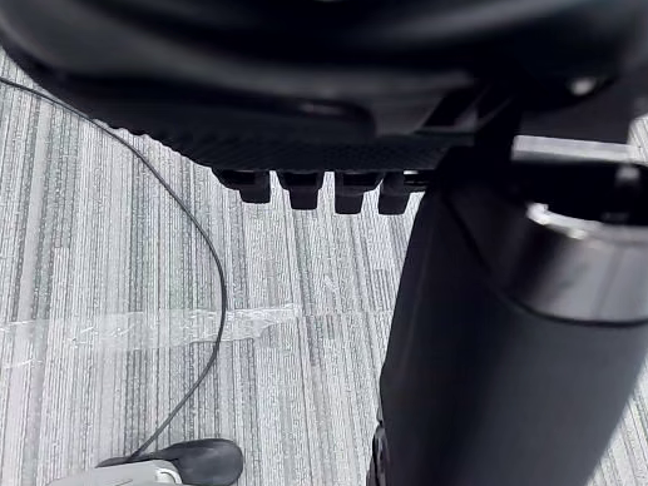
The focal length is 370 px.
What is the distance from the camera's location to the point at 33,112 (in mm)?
652

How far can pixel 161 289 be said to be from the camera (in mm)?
586

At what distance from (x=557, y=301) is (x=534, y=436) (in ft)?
0.07

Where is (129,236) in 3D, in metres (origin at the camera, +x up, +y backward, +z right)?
(0.011, -0.606, -0.313)

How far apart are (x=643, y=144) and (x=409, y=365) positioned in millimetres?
1265

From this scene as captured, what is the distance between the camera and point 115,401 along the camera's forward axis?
525 millimetres

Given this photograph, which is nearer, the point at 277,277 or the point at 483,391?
the point at 483,391

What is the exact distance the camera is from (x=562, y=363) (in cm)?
4.4

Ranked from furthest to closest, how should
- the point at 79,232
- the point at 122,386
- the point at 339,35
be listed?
1. the point at 79,232
2. the point at 122,386
3. the point at 339,35

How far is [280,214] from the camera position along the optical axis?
0.67 meters

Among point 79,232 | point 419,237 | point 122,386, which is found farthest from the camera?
point 79,232

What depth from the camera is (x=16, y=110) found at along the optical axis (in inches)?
25.46

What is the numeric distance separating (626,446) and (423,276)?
2.900 feet

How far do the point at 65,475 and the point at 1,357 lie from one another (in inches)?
7.31

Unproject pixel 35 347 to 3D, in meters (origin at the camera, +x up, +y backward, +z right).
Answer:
(-0.149, -0.529, -0.409)

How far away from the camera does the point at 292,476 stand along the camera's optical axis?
1.748ft

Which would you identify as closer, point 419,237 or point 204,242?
point 419,237

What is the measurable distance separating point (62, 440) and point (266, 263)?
37.2 centimetres

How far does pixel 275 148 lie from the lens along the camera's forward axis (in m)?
0.06

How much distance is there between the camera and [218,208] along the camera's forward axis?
65.0 cm

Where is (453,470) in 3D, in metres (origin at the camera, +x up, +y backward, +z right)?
(-0.037, -0.059, 0.021)

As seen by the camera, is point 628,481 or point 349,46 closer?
point 349,46

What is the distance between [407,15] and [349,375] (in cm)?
60.8
